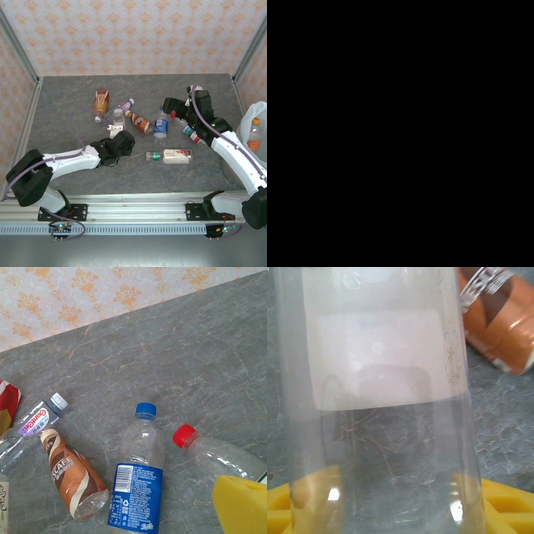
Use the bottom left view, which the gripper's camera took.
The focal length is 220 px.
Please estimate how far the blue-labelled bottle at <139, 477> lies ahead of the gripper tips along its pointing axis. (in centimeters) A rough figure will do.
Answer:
14
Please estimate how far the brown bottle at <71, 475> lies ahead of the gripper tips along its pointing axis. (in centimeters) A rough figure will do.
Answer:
16
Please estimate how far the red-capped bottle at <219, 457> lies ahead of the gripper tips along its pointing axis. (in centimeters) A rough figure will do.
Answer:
14
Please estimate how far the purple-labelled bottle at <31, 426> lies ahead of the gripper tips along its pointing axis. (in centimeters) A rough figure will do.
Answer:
26
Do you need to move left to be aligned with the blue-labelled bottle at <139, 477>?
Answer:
No
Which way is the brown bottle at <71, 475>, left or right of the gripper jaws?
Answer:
left
